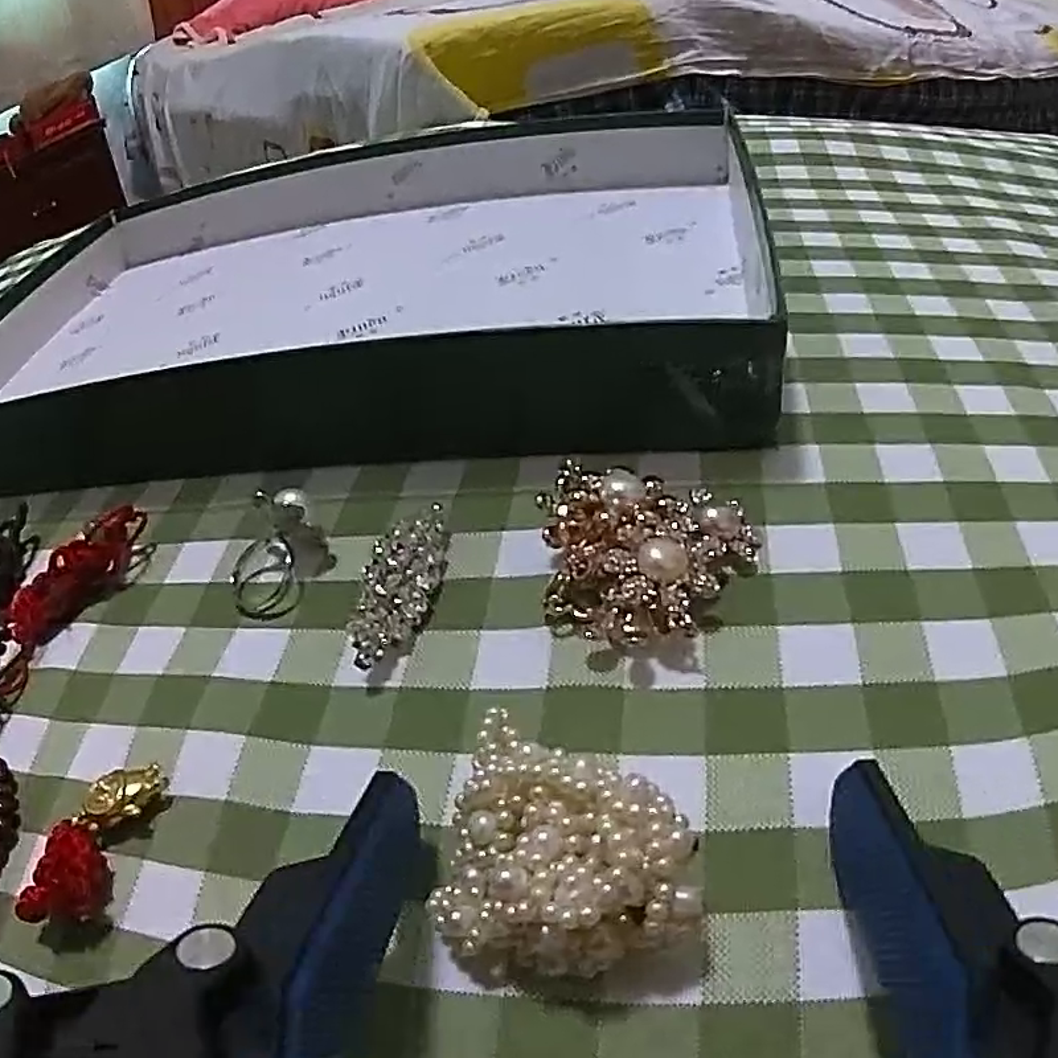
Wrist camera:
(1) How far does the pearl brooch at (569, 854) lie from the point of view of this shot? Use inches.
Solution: About 4.1in
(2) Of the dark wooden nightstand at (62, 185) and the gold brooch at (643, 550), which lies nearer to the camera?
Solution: The gold brooch
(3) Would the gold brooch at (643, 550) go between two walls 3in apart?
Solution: Yes
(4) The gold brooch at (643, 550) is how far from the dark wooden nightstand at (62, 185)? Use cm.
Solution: About 228.2cm
